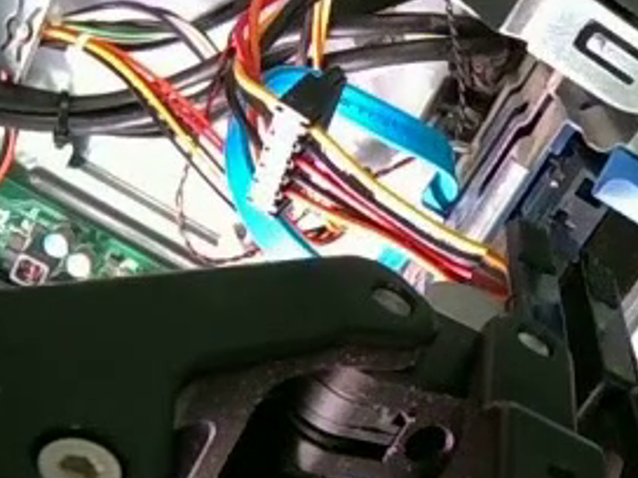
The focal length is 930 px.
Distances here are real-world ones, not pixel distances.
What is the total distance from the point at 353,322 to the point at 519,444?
0.077ft

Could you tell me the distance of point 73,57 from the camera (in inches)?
12.75

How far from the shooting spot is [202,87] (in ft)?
0.904

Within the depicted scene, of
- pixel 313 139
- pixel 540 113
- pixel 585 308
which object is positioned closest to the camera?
pixel 585 308

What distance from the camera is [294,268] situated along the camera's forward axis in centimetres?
10.9

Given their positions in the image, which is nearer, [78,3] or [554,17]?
[554,17]

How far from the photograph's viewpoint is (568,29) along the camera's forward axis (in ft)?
0.481

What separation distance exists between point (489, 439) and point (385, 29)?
167 mm

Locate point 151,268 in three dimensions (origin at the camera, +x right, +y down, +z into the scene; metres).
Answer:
(-0.057, 0.011, 0.339)

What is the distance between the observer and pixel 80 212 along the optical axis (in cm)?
34.4

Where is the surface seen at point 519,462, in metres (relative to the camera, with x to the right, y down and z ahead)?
(0.019, 0.022, 0.088)

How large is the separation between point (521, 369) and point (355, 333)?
0.89 inches

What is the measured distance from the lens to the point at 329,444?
11.0 centimetres

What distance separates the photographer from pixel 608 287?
0.488 ft

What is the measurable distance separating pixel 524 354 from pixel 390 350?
19 mm

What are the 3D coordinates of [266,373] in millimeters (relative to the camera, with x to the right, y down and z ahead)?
(-5, 14, 95)

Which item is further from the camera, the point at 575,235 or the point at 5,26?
the point at 5,26

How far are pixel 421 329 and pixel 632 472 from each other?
0.106 ft

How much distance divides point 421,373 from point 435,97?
0.623 ft

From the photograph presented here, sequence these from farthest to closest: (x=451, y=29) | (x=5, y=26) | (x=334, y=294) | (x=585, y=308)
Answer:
(x=5, y=26) > (x=451, y=29) > (x=585, y=308) > (x=334, y=294)

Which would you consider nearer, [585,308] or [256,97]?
[585,308]

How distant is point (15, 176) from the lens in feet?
1.112

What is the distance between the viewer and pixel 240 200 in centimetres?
17.1
